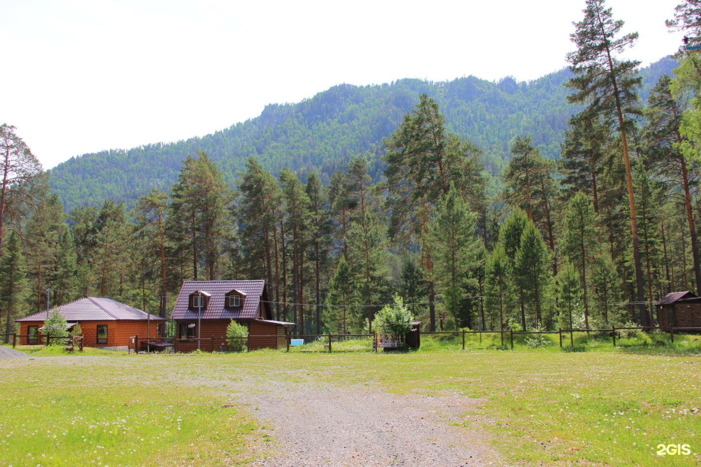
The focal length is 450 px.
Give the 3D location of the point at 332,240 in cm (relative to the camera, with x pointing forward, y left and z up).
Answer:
(5897, 234, -90)

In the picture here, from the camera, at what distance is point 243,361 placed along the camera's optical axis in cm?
2331

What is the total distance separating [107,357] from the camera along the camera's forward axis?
90.2ft

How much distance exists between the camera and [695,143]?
21.9 metres

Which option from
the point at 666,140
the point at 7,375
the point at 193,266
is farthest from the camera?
the point at 193,266

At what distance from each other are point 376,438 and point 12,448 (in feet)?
19.4

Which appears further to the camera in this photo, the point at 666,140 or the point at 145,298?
the point at 145,298

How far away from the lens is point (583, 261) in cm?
3597

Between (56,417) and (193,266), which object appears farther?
(193,266)

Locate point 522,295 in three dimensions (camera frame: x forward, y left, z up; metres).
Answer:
(38.72, -14.84, -5.35)

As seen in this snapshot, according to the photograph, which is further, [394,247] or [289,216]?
[289,216]

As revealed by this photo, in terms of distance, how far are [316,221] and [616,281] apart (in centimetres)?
3389

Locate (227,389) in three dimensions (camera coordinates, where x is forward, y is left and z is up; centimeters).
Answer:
(1345, 370, -469)

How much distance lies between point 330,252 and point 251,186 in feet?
54.9

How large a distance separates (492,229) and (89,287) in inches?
2043

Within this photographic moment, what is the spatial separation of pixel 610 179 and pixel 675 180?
25.2 feet

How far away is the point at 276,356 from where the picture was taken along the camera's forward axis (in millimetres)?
26688

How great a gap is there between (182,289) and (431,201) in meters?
24.0

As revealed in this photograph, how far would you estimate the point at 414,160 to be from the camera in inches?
1682

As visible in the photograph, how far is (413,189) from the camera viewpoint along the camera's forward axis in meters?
43.2

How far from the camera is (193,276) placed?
178ft

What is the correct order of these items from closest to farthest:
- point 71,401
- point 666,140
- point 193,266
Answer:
point 71,401, point 666,140, point 193,266

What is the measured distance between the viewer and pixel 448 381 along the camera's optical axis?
14.0m
